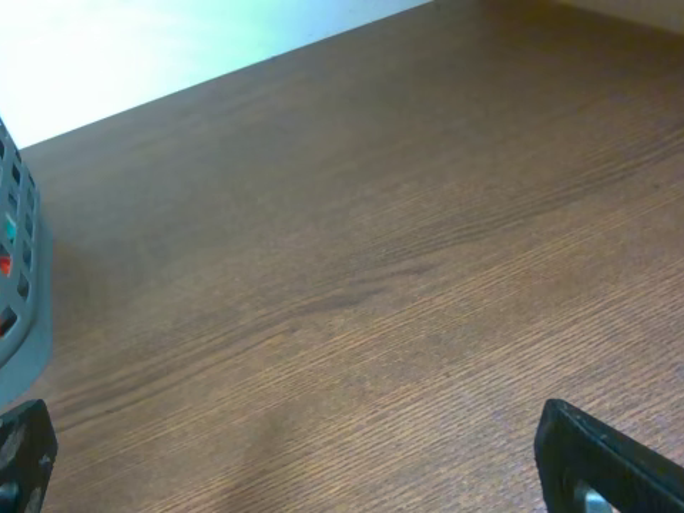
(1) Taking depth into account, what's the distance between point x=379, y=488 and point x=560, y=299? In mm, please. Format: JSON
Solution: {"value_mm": 149}
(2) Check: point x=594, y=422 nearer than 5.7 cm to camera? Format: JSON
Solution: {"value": false}
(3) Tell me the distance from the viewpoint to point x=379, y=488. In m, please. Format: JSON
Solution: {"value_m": 0.215}
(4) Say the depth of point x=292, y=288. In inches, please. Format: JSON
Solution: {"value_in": 12.1}
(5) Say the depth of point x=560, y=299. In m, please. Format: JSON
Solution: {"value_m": 0.277}
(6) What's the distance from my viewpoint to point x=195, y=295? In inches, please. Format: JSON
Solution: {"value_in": 12.3}
